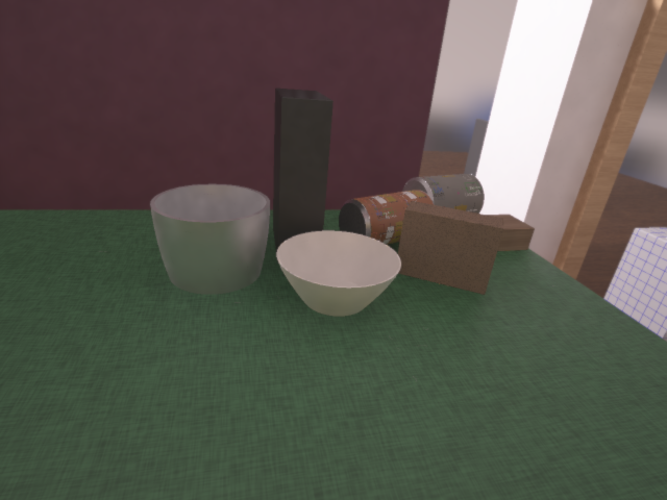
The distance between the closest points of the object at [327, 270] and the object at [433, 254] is 33 millimeters.
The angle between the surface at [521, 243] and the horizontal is 90°.
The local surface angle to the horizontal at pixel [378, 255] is 63°.
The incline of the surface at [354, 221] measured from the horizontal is 90°.
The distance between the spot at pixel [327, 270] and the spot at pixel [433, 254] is 118 millimeters.
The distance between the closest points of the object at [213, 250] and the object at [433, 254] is 145 millimeters.
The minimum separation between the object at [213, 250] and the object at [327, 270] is 20 millimeters.
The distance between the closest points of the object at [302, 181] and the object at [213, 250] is 12 millimeters.
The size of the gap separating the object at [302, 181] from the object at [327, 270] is 14 millimeters.
